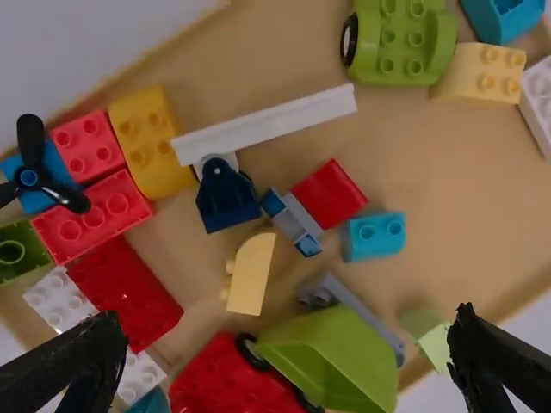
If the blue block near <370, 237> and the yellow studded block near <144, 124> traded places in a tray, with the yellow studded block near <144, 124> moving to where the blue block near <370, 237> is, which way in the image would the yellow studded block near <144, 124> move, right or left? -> right
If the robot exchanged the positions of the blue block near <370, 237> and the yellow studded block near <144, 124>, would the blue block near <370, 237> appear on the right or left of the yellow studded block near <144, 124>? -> left
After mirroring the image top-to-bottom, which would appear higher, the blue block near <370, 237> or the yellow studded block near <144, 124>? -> the blue block
